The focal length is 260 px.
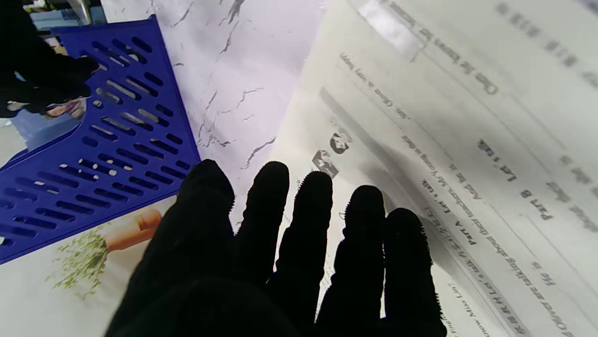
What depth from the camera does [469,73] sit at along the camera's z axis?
0.099 m

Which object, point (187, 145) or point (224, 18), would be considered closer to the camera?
point (224, 18)

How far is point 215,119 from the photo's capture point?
32.4cm

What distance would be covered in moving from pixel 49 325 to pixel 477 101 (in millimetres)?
708

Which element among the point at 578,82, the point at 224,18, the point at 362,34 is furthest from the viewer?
the point at 224,18

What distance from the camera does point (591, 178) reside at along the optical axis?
8.2 centimetres

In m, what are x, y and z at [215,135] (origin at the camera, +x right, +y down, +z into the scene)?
(-0.111, -0.043, 0.345)

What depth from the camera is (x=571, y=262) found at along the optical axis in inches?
3.67

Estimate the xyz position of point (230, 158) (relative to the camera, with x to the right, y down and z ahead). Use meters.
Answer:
(-0.088, -0.012, 0.332)

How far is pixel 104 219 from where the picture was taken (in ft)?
1.265

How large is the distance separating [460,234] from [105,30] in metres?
0.446

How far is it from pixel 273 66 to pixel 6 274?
73.3 cm

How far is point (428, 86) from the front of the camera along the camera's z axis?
112 mm

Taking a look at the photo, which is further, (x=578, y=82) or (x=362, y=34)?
(x=362, y=34)

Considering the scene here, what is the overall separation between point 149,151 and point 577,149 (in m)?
0.452

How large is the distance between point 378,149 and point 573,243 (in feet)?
0.265

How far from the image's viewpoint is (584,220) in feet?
0.285

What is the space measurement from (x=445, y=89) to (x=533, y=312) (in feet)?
0.321

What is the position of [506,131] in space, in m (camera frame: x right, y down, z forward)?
(0.073, -0.013, 0.096)

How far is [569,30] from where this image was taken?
0.076m

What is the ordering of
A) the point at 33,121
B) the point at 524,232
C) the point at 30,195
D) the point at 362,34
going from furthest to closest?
the point at 33,121, the point at 30,195, the point at 362,34, the point at 524,232

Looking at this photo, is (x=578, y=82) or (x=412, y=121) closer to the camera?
(x=578, y=82)

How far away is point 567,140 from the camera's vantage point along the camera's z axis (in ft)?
0.275
